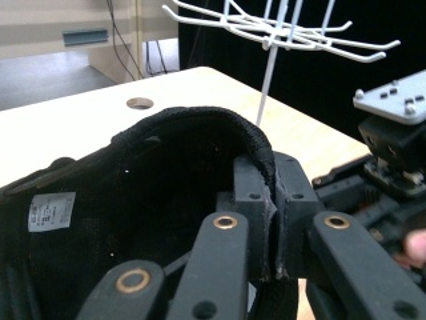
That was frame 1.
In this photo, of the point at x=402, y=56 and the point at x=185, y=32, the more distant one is the point at x=185, y=32.
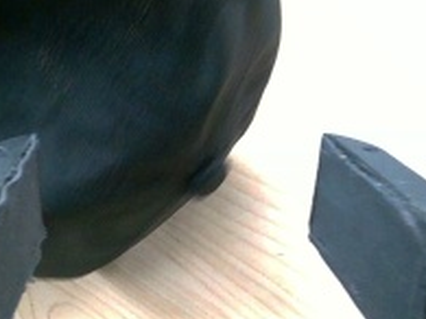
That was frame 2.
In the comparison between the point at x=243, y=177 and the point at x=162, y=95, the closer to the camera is the point at x=162, y=95.
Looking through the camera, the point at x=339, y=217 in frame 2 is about one hundred millimetres away.
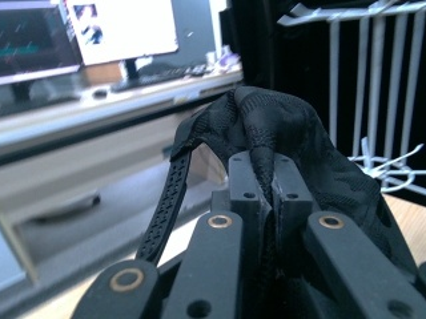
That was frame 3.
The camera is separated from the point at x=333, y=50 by one thousand two hundred seventy-four millimetres.
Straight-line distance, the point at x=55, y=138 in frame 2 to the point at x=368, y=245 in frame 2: eighty-five millimetres.
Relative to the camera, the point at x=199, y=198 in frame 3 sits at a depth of one thousand eight hundred seven millimetres.
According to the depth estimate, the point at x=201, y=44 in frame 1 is one thousand four hundred seventy millimetres from the camera.
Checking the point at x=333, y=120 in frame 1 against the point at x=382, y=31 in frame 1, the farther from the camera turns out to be the point at x=333, y=120 in frame 1.
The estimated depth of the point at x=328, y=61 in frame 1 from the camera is one thousand one hundred thirty-two millimetres.
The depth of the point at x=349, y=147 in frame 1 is four hundred ninety-six millimetres.
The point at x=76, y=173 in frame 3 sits one thousand three hundred eighty-six millimetres from the camera.
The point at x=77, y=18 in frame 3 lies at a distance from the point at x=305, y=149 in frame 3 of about one thousand six hundred ninety-one millimetres.
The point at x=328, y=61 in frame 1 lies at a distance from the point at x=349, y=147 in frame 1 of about seven hundred sixty-nine millimetres.
